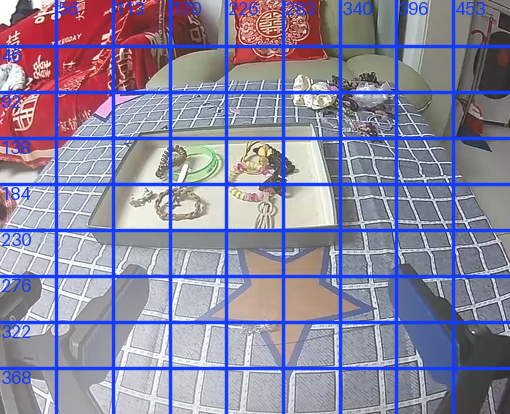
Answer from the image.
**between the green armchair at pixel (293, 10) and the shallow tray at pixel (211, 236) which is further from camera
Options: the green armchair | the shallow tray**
the green armchair

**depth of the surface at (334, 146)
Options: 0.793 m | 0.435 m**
0.435 m

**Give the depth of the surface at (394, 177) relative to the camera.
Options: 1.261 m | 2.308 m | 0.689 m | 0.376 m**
0.376 m

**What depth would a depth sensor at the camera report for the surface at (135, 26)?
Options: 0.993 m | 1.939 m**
0.993 m

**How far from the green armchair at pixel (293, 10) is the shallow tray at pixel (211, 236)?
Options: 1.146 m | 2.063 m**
1.146 m

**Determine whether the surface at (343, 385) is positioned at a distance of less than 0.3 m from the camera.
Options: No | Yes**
Yes

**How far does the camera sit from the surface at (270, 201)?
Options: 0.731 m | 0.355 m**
0.355 m

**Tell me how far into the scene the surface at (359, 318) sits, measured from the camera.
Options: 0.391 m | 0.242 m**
0.242 m

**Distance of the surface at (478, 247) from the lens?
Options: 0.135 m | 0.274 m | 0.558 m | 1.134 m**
0.274 m

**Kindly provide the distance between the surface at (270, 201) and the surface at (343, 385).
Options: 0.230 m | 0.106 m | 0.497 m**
0.230 m

